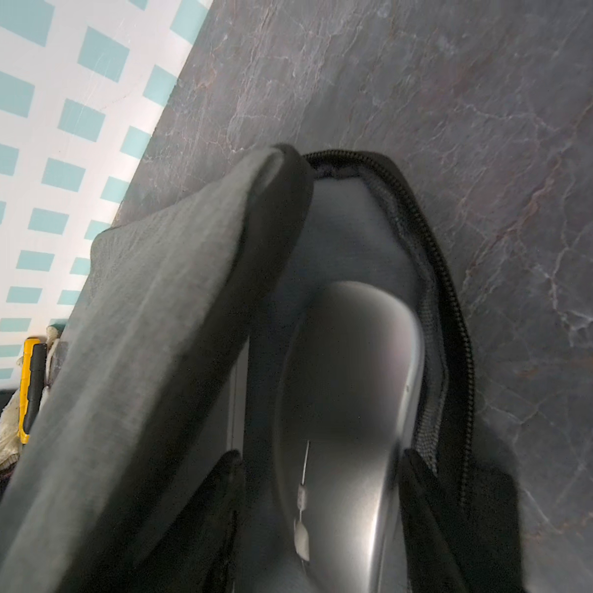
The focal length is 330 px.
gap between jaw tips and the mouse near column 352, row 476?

0.02 m

